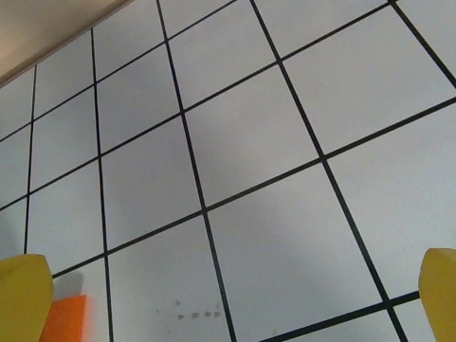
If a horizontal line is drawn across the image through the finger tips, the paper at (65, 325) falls below it.
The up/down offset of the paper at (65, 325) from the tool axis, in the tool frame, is 20.6 centimeters down.
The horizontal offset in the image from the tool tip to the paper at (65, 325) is 13.4 centimeters left.
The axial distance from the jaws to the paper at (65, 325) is 13.6 centimeters.
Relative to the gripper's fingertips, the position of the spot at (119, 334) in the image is lower.
